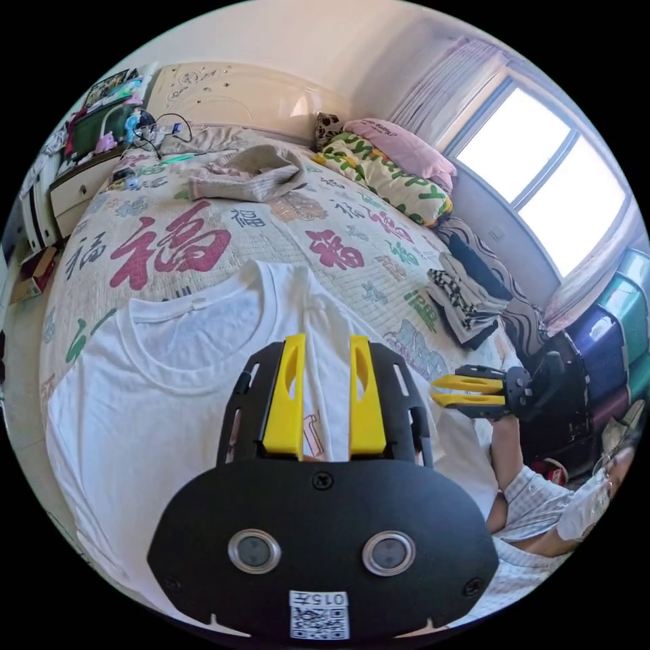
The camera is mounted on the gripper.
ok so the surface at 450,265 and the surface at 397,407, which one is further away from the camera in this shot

the surface at 450,265

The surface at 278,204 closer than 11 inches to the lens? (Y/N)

N

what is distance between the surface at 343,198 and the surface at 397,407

28.9 inches

